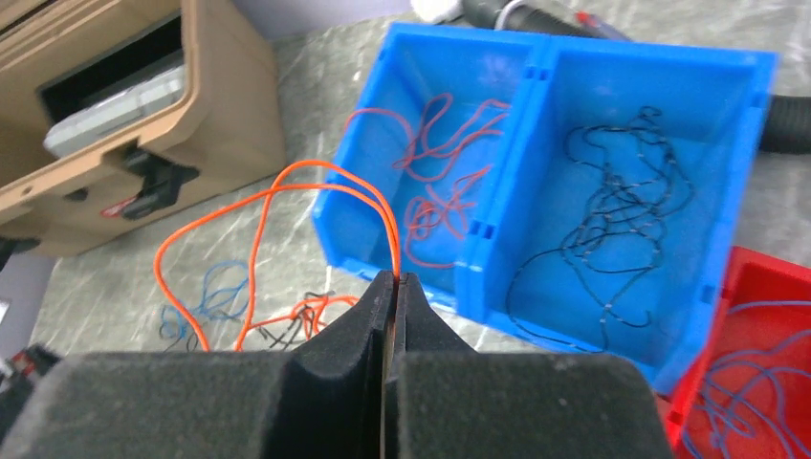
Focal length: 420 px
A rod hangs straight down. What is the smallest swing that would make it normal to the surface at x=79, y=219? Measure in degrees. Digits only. 84
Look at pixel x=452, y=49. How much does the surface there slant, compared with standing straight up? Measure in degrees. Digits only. 3
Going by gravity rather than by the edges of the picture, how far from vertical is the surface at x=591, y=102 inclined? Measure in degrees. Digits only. 2
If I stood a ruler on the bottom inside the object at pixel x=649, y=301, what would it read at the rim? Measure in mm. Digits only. 107
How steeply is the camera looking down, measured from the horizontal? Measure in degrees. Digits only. 64
